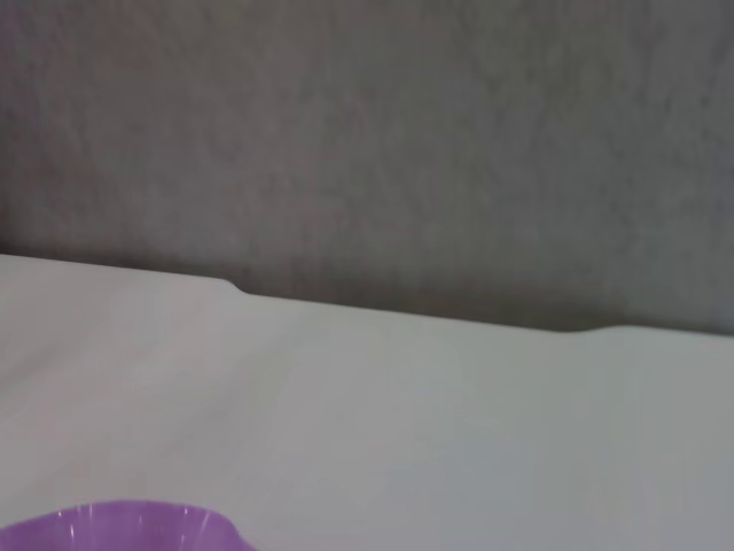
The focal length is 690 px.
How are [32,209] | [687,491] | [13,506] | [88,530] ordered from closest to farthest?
[88,530]
[687,491]
[13,506]
[32,209]

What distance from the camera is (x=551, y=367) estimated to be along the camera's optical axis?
1.732 feet

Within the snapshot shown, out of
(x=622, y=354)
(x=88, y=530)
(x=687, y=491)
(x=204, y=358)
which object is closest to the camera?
(x=88, y=530)

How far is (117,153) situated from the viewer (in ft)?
2.456

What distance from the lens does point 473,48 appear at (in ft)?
1.760

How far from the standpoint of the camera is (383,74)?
1.892ft

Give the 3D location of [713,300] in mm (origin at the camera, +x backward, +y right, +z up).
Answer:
(-541, 262, -18)

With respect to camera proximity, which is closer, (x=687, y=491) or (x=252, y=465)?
(x=687, y=491)

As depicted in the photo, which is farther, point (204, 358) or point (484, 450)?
point (204, 358)

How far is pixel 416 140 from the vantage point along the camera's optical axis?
0.590 meters

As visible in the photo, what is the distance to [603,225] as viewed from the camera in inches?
21.78

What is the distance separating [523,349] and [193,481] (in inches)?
10.52

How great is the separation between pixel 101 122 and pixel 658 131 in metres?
0.548

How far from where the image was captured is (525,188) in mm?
568

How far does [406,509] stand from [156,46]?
48.9 centimetres

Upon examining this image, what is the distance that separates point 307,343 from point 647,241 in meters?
0.287

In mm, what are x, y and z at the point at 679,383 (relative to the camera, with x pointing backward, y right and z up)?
(-494, 215, -75)

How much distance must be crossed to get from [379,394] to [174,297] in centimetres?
28.5

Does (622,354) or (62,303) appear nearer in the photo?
(622,354)

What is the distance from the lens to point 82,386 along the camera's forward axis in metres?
0.575

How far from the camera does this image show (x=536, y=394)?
0.501 meters

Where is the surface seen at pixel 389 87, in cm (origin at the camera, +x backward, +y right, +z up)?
(-58.0, 1.3, 15.8)

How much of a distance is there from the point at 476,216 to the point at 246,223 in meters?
0.249
